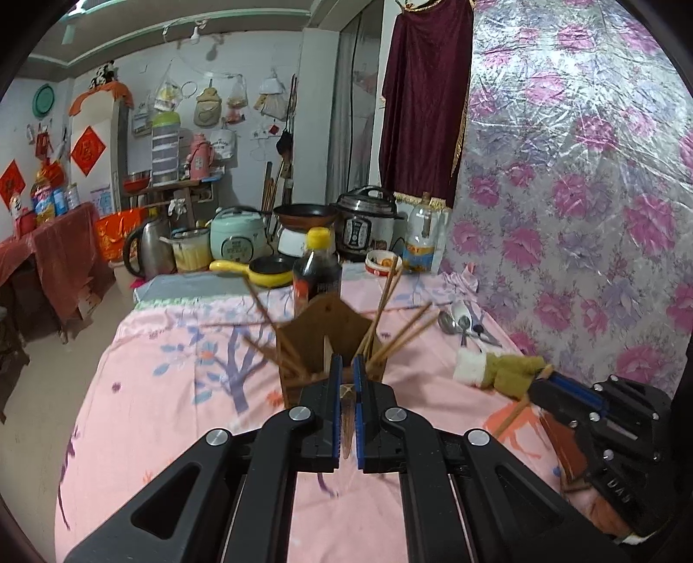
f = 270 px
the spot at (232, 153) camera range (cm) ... 193.4
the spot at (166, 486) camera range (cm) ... 4.4
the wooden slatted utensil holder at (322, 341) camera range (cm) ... 37.1
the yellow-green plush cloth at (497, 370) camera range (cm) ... 43.3
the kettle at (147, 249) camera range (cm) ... 76.9
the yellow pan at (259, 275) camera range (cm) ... 74.6
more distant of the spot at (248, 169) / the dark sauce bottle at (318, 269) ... spot at (248, 169)
